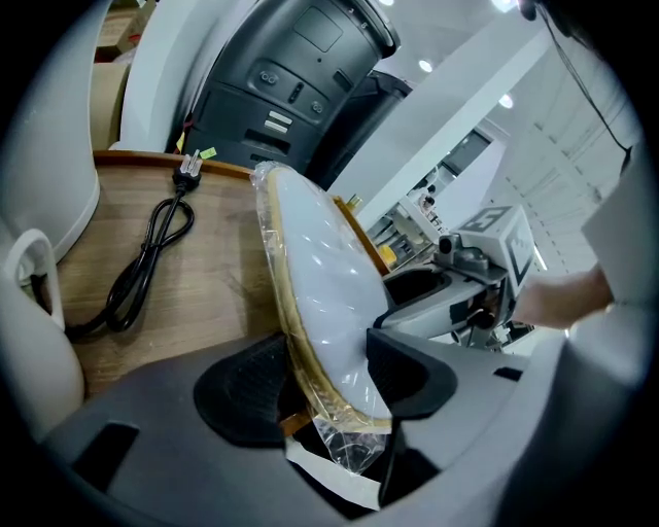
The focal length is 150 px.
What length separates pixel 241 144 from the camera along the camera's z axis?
47.1 centimetres

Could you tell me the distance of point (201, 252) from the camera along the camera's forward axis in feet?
0.383

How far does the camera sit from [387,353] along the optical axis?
0.229 ft

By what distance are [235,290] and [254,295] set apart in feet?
0.058

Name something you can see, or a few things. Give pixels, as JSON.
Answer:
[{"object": "slippers", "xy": [320, 288]}]

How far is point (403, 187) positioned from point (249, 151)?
68.3cm

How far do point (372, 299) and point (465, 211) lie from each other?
5.943m

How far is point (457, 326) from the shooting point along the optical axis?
100 millimetres

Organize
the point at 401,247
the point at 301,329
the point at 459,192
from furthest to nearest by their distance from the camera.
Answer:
the point at 459,192, the point at 401,247, the point at 301,329

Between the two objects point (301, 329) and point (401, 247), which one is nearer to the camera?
point (301, 329)

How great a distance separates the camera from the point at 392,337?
76 millimetres

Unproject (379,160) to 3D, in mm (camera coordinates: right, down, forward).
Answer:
(222, -422, 578)

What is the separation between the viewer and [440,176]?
4.401 m

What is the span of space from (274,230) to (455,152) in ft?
23.037

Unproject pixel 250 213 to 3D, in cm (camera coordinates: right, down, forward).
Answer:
(-9.5, -5.6, 17.6)

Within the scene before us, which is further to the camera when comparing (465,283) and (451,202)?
(451,202)

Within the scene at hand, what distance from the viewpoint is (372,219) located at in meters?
0.771

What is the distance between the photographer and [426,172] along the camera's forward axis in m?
0.602
